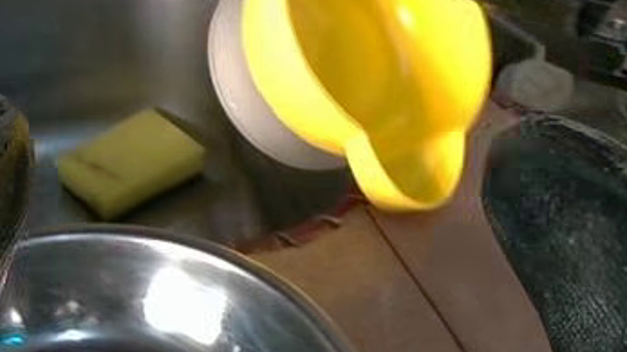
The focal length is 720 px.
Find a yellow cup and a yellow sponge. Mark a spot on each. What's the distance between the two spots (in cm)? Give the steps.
Yellow cup: at (369, 58), depth: about 32.6 cm
Yellow sponge: at (140, 157), depth: about 53.9 cm
Difference across the image: about 14.2 cm
Depth difference = 53.9 - 32.6 = 21.3 cm
Distance = sqrt(difference across the image^2 + depth difference^2) = sqrt(14.2^2 + 21.3^2) = 25.6 cm
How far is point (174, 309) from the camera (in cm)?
21.8
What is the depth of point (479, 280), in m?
0.252
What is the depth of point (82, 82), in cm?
56.7
